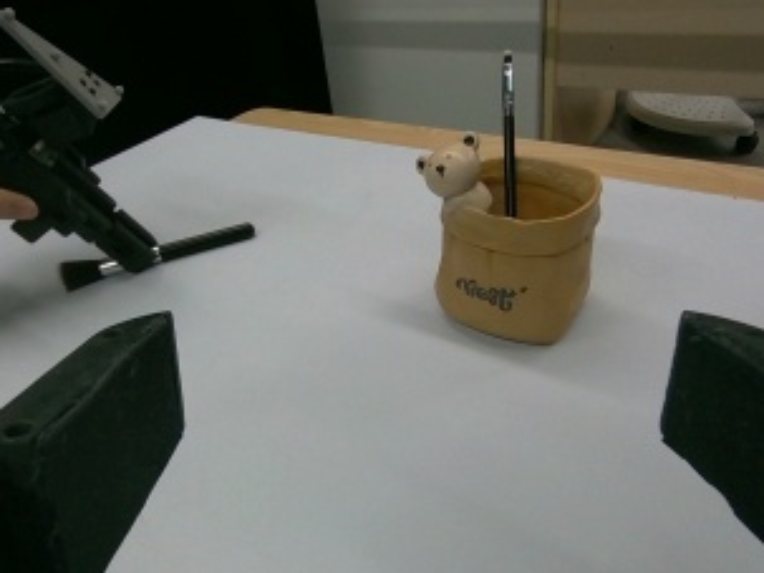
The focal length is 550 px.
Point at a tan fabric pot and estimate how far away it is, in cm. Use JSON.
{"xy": [515, 261], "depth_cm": 26.0}
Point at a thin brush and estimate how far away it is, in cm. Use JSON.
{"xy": [81, 271], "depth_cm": 40.6}
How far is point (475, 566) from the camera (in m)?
0.203
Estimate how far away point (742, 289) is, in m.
0.301
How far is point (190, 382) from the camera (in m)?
0.307
